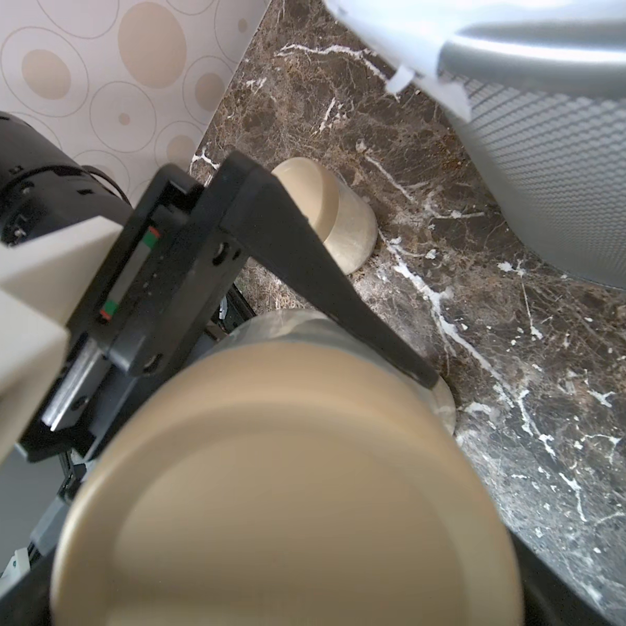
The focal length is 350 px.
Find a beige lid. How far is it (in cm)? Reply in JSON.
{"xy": [307, 181], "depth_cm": 29.9}
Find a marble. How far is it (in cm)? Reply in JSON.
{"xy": [624, 396], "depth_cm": 24.5}
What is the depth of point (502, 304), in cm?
29.7
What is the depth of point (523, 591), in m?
0.066
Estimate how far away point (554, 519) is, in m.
0.260
